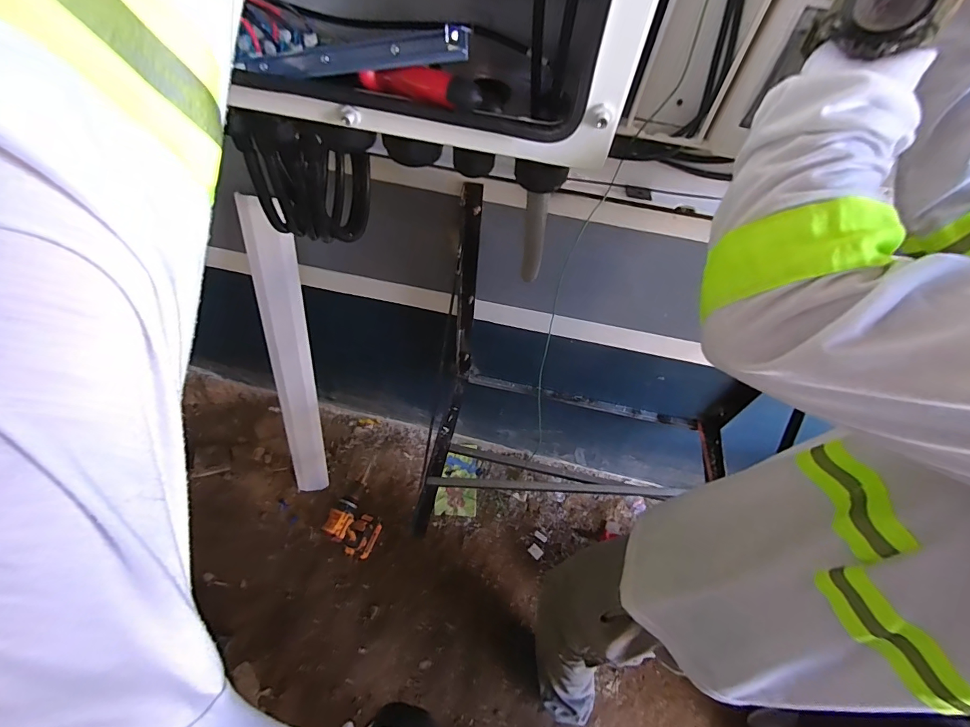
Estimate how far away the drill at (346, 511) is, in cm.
127.5
